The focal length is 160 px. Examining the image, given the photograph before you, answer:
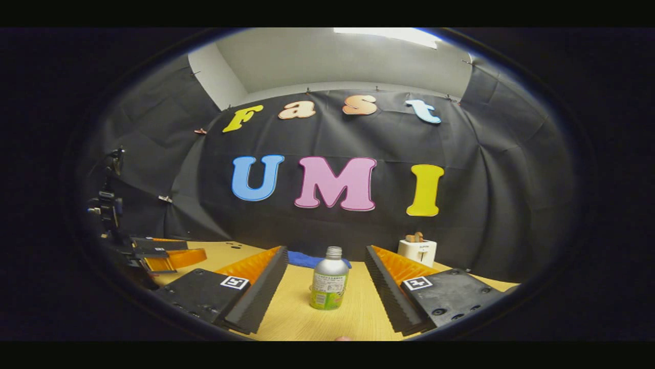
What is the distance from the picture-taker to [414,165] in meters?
0.681

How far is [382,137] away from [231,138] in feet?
2.778

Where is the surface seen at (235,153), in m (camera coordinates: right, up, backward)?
(-0.529, 0.280, -0.729)

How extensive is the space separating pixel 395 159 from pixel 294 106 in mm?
732

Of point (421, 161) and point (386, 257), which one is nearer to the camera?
point (386, 257)

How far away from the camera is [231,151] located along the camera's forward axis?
0.714 m

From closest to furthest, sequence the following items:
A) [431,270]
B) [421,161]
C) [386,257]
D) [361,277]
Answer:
[431,270] < [386,257] < [361,277] < [421,161]

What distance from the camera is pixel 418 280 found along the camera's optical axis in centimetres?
6.6

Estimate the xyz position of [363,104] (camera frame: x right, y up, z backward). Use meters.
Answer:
(0.213, 0.632, -0.755)

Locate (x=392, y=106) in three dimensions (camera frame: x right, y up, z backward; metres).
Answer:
(0.399, 0.631, -0.720)

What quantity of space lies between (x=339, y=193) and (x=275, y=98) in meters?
0.818

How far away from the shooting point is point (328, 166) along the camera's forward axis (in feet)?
2.444

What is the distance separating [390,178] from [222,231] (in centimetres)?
101.1

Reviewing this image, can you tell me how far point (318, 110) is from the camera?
2.556 feet

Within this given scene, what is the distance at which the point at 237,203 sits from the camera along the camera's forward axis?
78.8 cm

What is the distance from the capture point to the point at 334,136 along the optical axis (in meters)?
0.753

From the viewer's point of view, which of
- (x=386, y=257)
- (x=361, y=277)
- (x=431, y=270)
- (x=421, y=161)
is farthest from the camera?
(x=421, y=161)

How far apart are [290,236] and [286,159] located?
0.449 metres

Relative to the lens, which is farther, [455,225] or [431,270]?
[455,225]

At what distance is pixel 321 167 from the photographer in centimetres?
74.1

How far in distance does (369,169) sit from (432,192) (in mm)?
360

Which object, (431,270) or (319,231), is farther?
(319,231)

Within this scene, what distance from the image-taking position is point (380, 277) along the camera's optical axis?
9.2 cm
